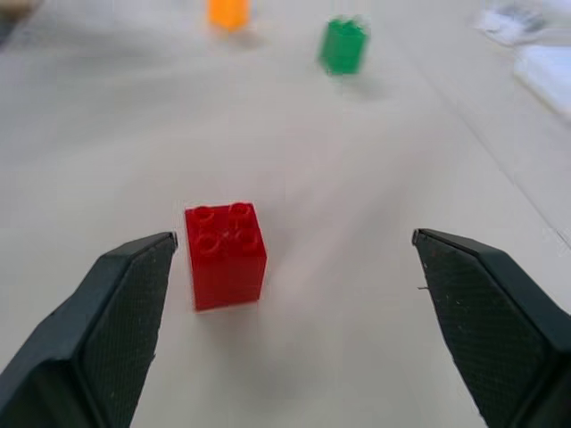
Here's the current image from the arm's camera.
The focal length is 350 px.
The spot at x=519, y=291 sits 65 mm from the camera.
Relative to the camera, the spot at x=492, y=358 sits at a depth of 68 mm.
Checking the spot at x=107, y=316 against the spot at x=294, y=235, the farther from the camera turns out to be the spot at x=294, y=235.
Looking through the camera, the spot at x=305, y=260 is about 190 mm away.
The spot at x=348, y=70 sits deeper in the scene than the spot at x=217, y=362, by 191 mm.
